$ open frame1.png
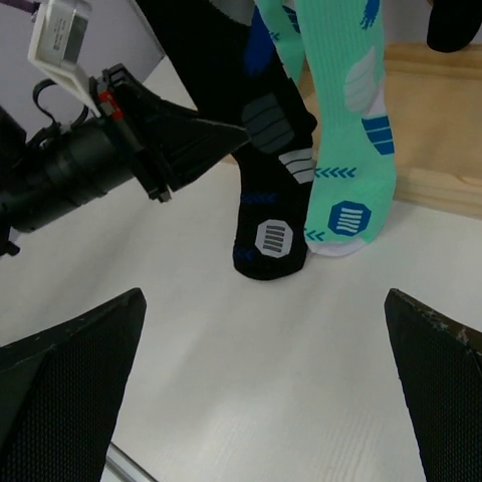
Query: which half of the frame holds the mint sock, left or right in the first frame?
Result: right
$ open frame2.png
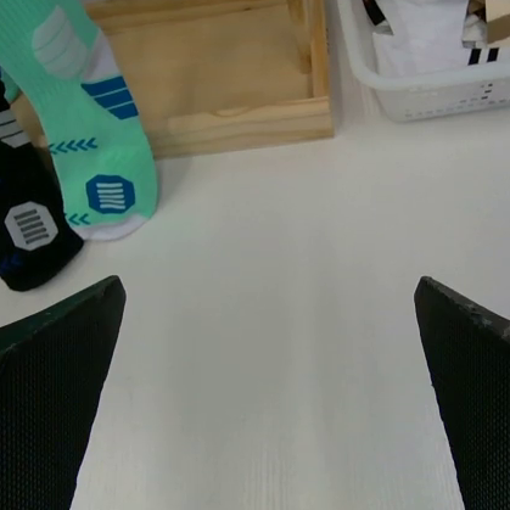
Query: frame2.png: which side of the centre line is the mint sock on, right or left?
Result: left
